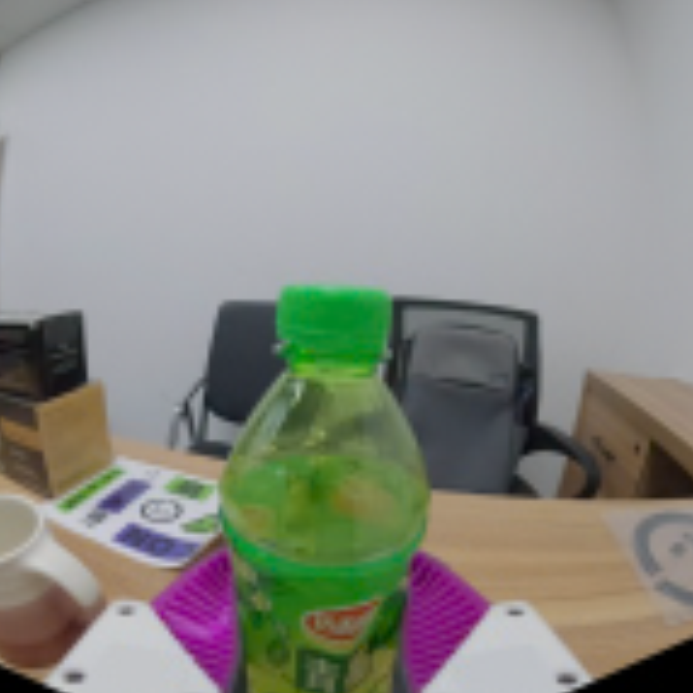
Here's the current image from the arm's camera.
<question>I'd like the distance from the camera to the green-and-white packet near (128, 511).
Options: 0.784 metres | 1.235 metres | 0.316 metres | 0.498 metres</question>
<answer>0.316 metres</answer>
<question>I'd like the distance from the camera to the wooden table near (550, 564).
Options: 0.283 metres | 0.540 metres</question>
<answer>0.283 metres</answer>
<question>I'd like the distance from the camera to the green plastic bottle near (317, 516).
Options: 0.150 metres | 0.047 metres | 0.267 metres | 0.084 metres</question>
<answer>0.084 metres</answer>
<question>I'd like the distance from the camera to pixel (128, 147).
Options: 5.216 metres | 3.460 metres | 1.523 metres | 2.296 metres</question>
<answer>1.523 metres</answer>
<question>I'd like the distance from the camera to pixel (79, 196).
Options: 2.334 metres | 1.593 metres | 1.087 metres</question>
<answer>1.593 metres</answer>
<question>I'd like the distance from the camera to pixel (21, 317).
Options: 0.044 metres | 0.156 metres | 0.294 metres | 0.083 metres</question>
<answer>0.294 metres</answer>
